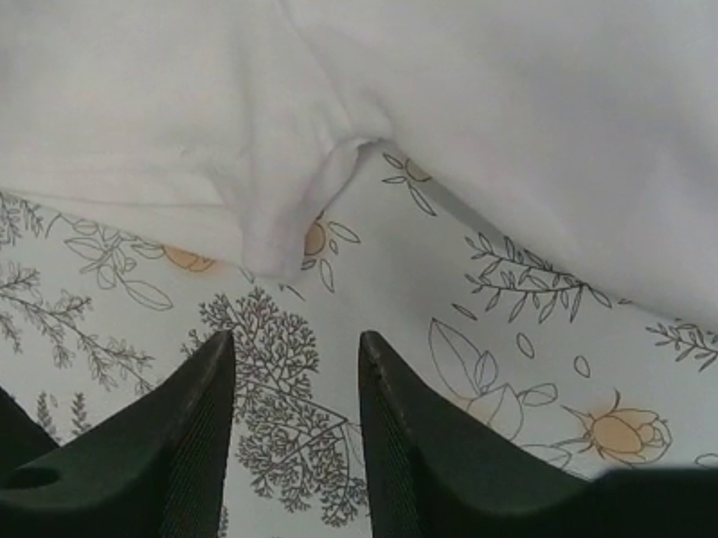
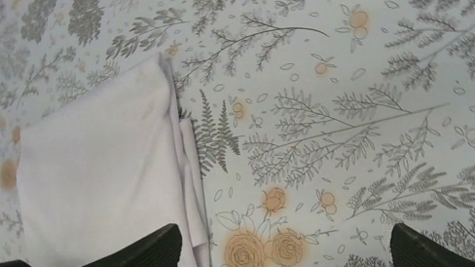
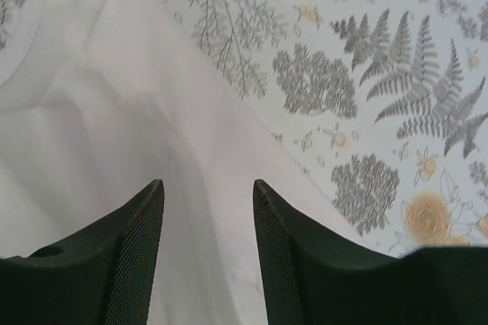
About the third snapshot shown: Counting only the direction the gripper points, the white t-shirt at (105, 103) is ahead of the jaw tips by 8.7 centimeters.
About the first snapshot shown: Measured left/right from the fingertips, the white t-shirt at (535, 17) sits 6.0 centimeters to the right.
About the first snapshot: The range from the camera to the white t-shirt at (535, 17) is 17.6 centimeters.
